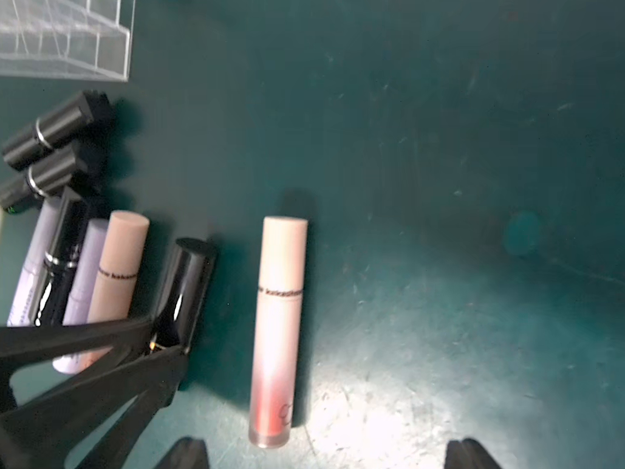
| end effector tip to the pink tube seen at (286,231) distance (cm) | 9.5 |
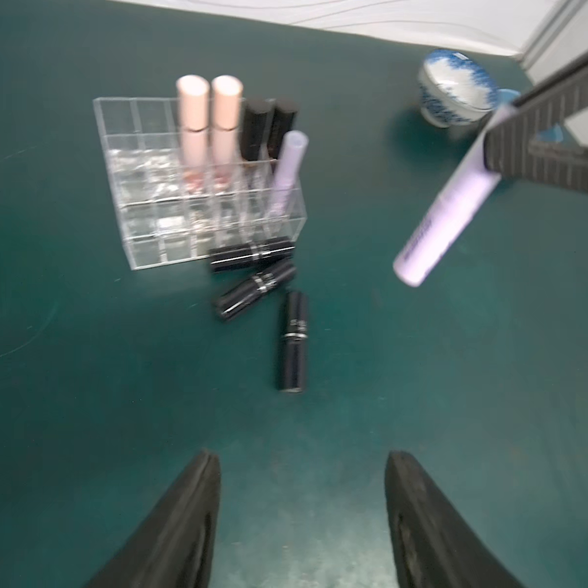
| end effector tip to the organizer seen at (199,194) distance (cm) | 24.3 |
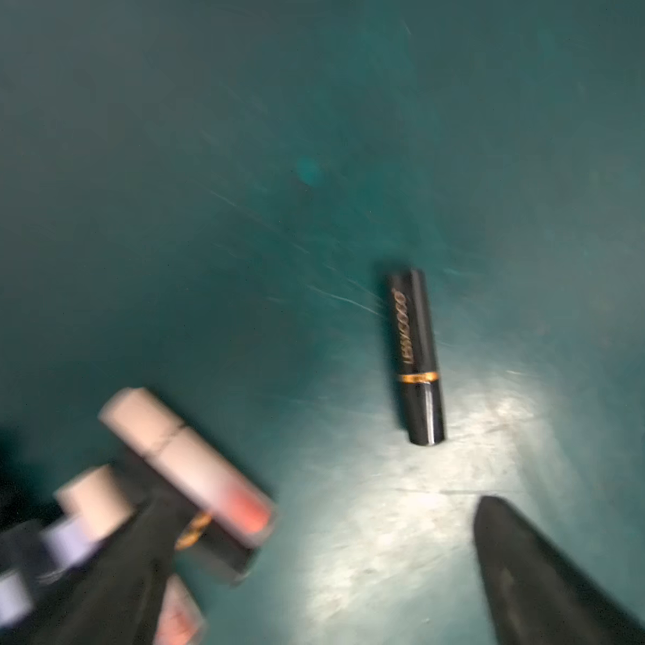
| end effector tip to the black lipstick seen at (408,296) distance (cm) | 11.2 |
